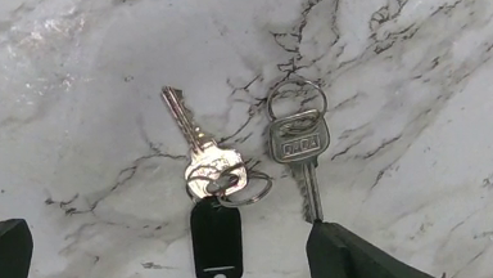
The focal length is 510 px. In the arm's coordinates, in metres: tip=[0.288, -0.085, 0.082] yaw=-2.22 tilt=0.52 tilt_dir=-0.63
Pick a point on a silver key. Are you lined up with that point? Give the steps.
Silver key: pixel (215, 162)
Spot straight below the gripper: (177, 159)
Error right in the picture ~ 0.016 m
Error up in the picture ~ -0.001 m
Picture right, in the arm's axes = (cos(yaw), sin(yaw)) = (cos(-2.22), sin(-2.22)) = (-0.605, -0.797)
Picture up, in the arm's axes = (-sin(yaw), cos(yaw)) = (0.797, -0.605)
Move = error right * picture right + error up * picture up = 0.016 * (-0.605, -0.797) + (-0.001) * (0.797, -0.605) = (-0.010, -0.012) m
Target = tip + move = (0.288, -0.085) + (-0.010, -0.012) = (0.278, -0.097) m
Distance to move = sqrt((-0.010)**2 + (-0.012)**2) = 0.016 m
Lined up (within 0.02 m)? 0.016 < 0.02, so yes
